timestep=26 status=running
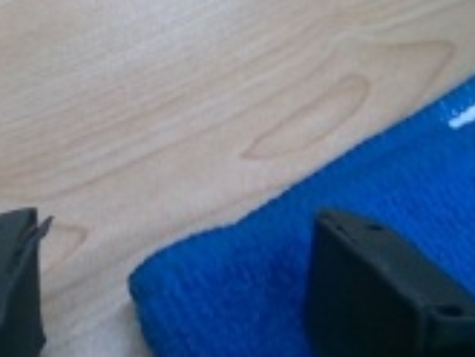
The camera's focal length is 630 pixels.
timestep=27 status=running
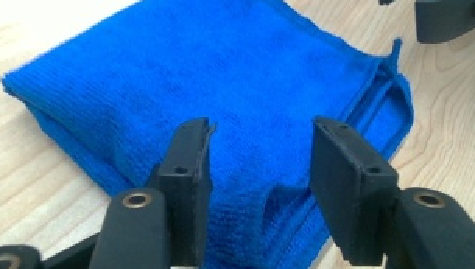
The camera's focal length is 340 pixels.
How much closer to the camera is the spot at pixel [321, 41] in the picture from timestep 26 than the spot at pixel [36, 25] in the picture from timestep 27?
37 millimetres.
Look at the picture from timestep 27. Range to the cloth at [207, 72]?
173 millimetres.
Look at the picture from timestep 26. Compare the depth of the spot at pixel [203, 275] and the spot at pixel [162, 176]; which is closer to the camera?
The spot at pixel [203, 275].
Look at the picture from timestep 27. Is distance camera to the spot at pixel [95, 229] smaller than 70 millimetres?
No.
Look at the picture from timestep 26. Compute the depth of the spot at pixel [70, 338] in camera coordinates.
109 millimetres.
